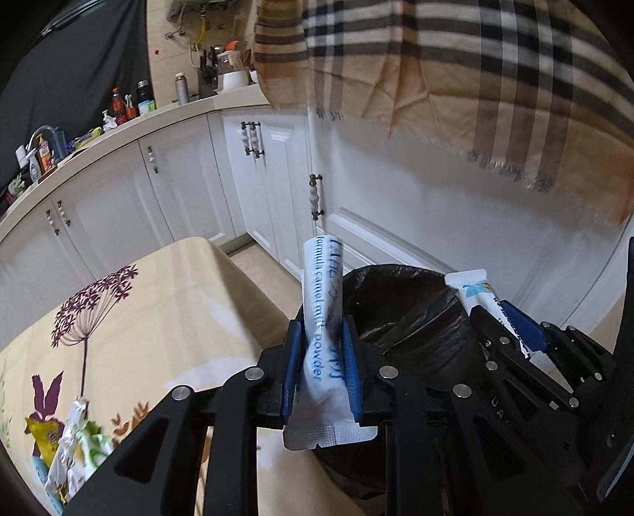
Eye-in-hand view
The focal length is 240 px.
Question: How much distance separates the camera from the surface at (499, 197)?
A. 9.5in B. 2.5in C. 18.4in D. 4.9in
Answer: A.

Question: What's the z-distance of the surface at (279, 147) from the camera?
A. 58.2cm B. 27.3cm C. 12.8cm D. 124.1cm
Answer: A.

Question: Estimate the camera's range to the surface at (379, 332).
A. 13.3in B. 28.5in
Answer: A.

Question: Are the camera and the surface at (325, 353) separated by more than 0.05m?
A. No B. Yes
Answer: B.

